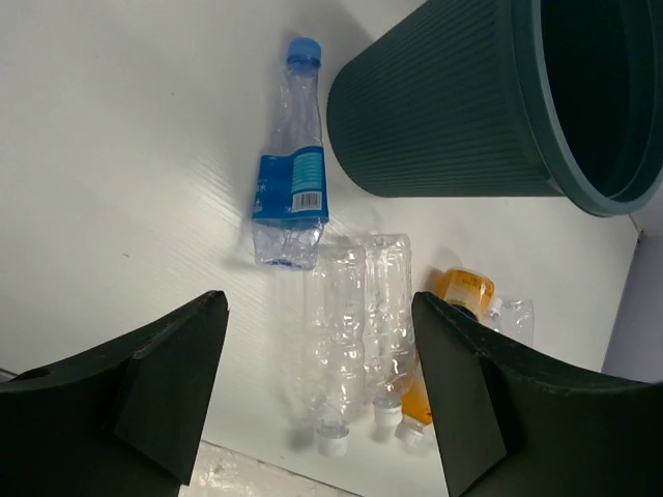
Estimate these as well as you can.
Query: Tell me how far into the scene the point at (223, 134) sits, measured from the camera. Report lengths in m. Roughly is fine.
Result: 0.37
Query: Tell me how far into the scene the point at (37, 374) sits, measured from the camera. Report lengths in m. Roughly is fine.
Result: 0.07
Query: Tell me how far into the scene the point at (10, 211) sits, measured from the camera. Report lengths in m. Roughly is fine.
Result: 0.28
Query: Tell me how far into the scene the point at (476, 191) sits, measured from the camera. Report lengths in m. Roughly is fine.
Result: 0.33
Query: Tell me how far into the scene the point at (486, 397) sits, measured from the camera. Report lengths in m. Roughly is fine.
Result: 0.08
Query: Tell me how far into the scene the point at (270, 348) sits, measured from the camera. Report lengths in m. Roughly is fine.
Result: 0.40
